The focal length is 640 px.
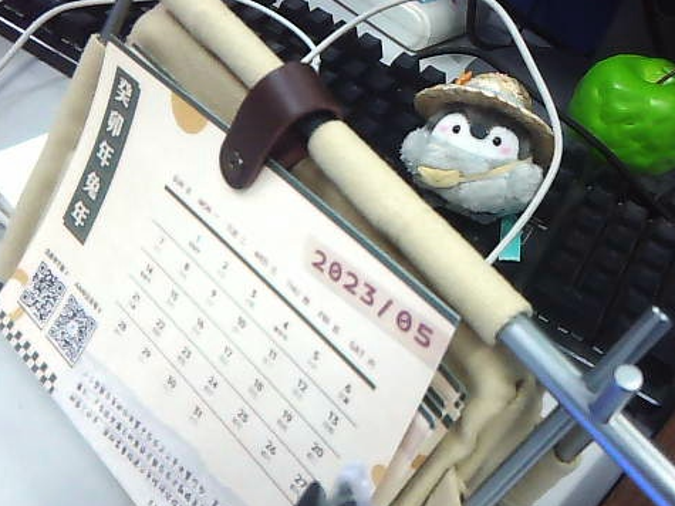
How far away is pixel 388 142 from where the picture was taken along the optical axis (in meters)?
0.352

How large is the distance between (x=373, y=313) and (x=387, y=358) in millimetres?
11

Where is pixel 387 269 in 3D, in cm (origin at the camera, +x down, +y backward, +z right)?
(0.4, -15.3, 1.2)

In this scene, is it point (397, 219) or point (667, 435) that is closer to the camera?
point (397, 219)

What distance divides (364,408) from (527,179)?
0.567ft

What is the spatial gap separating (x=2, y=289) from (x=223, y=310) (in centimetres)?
11.4

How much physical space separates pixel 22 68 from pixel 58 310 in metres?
0.218

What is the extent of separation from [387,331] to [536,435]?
41 mm

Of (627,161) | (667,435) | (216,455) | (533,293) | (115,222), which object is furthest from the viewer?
(627,161)

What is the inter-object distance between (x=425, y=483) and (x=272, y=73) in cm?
10.9

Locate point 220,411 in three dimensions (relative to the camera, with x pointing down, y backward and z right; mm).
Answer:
(45, -189, -33)

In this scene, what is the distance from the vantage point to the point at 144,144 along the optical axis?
0.213 m

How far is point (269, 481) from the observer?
17.8cm

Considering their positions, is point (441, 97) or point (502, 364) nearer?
point (502, 364)

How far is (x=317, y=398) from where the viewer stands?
0.168 metres

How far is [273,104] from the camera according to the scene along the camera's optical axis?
0.545 ft

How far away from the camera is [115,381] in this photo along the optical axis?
0.215 m

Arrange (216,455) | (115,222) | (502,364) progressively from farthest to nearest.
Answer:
(115,222) > (216,455) > (502,364)

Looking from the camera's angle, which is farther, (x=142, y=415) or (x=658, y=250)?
(x=658, y=250)

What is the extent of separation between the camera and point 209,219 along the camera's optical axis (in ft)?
0.633

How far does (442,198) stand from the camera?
31.6 cm

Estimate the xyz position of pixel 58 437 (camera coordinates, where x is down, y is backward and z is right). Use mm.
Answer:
(67, -246, -101)

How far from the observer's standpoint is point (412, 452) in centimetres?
15.1
